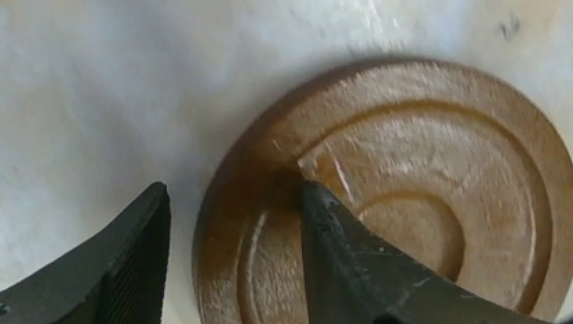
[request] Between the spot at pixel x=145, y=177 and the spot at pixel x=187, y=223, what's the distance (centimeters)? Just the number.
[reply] 1.7
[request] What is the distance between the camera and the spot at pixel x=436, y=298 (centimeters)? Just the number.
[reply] 8.3
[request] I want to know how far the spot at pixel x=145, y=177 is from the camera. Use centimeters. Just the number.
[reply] 14.9
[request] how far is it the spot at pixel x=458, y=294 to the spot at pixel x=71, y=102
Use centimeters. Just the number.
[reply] 9.7
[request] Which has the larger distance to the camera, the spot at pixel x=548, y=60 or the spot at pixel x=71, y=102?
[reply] spot at pixel x=548, y=60
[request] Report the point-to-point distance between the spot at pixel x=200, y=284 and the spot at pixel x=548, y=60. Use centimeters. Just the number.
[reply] 11.3
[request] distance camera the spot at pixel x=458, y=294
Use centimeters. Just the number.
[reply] 8.6
